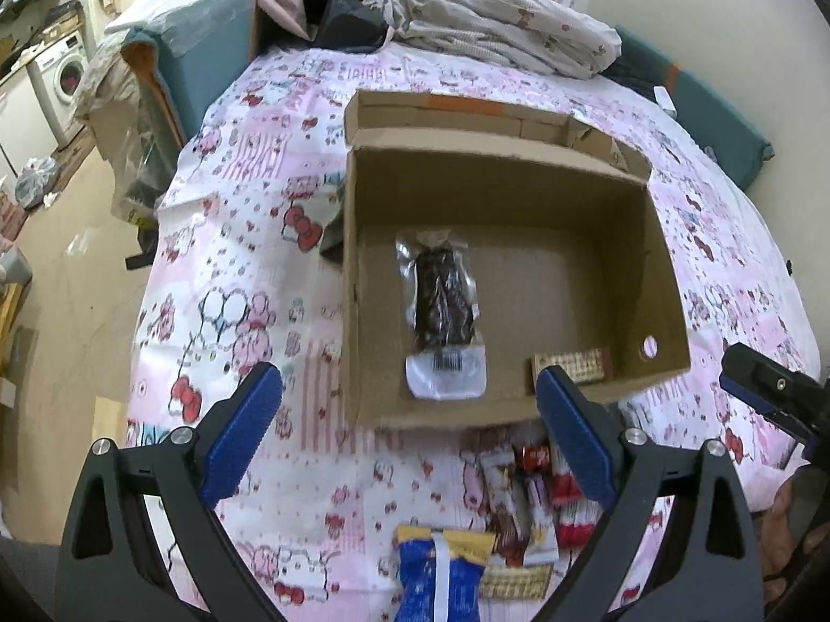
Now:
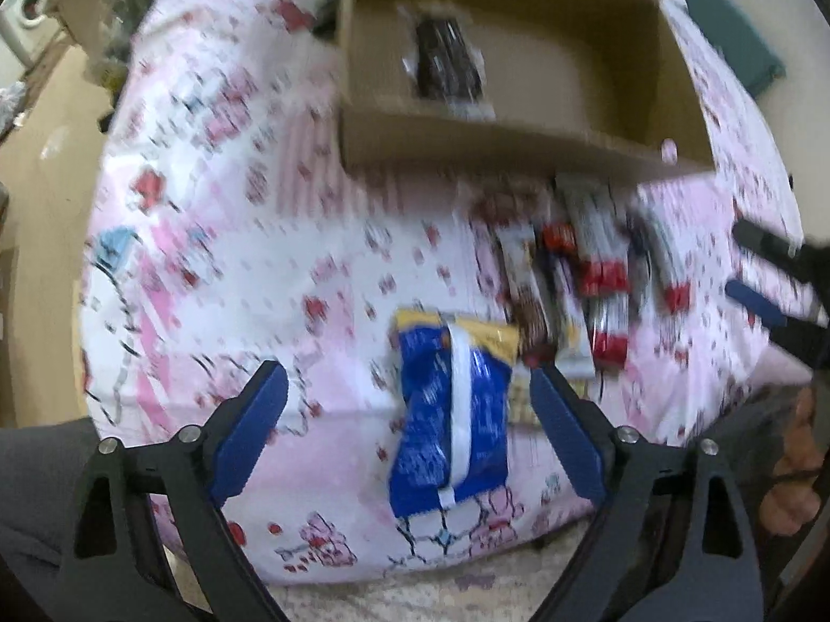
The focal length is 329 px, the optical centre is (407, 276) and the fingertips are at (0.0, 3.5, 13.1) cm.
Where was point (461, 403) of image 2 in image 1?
[441, 592]
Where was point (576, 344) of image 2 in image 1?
[542, 542]
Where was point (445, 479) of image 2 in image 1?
out of view
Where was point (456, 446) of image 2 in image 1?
[437, 618]
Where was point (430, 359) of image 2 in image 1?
[421, 562]
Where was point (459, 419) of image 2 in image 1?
[439, 602]
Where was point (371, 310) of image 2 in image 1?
[378, 524]
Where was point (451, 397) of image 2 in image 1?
[434, 587]
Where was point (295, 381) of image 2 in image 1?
[319, 568]
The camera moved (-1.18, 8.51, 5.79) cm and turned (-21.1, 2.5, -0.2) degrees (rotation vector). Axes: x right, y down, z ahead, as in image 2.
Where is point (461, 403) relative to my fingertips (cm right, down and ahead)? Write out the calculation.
Match in image 1: (441, 592)
Lens distortion: too large to triangulate
Depth by eye ≈ 14.8 cm
Right of the camera ≈ 2.6 cm
Down from the camera ≈ 6.1 cm
Offset = (right, down, depth) − fingertips = (2.6, 6.1, 14.8) − (0.0, 3.5, 13.1) = (2.6, 2.6, 1.7) cm
Between the fingers? no
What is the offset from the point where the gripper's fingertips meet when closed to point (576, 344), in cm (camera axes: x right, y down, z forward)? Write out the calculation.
Match in image 1: (542, 542)
Lens distortion: too large to triangulate
Depth by eye ≈ 18.5 cm
Right of the camera ≈ 10.6 cm
Down from the camera ≈ 4.3 cm
Offset = (right, down, depth) − fingertips = (10.6, 4.3, 18.5) − (0.0, 3.5, 13.1) = (10.6, 0.8, 5.4) cm
Between the fingers? no
